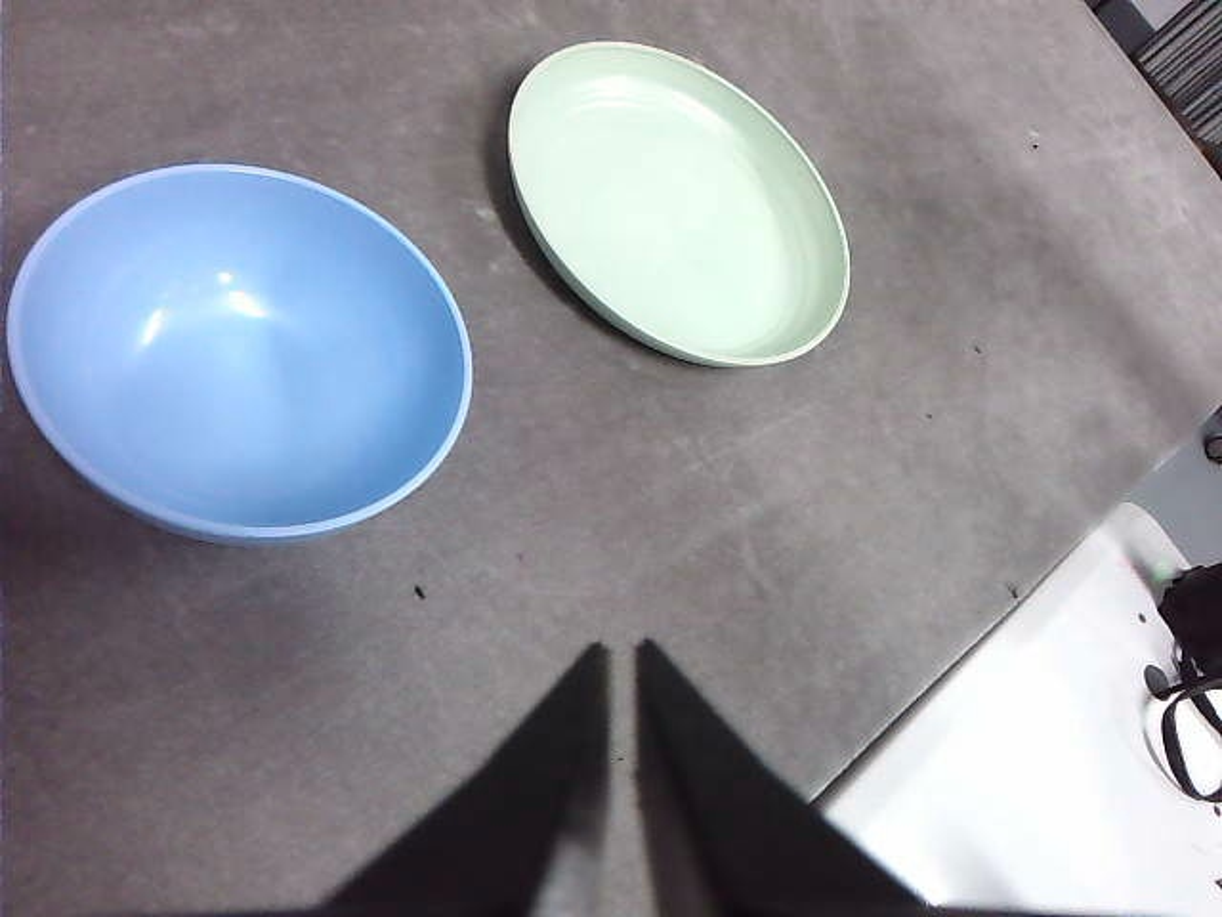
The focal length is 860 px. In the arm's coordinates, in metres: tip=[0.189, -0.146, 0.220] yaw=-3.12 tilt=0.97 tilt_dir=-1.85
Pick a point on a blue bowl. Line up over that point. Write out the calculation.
Blue bowl: pixel (239, 352)
Going straight down, the gripper lands at: (384, 855)
Gap right in the image ≈ -0.079 m
Gap up in the image ≈ 0.164 m
Image right, in the arm's axes = (cos(yaw), sin(yaw)) = (cos(-3.12), sin(-3.12)) = (-1.000, -0.022)
Image up, in the arm's axes = (-sin(yaw), cos(yaw)) = (0.022, -1.000)
Move = gap right * image right + gap up * image up = -0.079 * (-1.000, -0.022) + 0.164 * (0.022, -1.000) = (0.083, -0.162) m
Target = tip + move = (0.189, -0.146) + (0.083, -0.162) = (0.272, -0.308) m
Length of the move = sqrt(0.083^2 + (-0.162)^2) = 0.182 m
Lined up to begin with (within 0.02 m)? 0.182 >= 0.02, so no
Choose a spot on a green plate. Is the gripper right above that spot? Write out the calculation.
Green plate: pixel (669, 195)
Going straight down, the gripper lands at: (384, 855)
Gap right in the image ≈ 0.102 m
Gap up in the image ≈ 0.328 m
Image right, in the arm's axes = (cos(yaw), sin(yaw)) = (cos(-3.12), sin(-3.12)) = (-1.000, -0.022)
Image up, in the arm's axes = (-sin(yaw), cos(yaw)) = (0.022, -1.000)
Move = gap right * image right + gap up * image up = 0.102 * (-1.000, -0.022) + 0.328 * (0.022, -1.000) = (-0.095, -0.330) m
Target = tip + move = (0.189, -0.146) + (-0.095, -0.330) = (0.094, -0.476) m
Length of the move = sqrt((-0.095)^2 + (-0.330)^2) = 0.343 m
Lined up (within 0.02 m)? 0.343 >= 0.02, so no
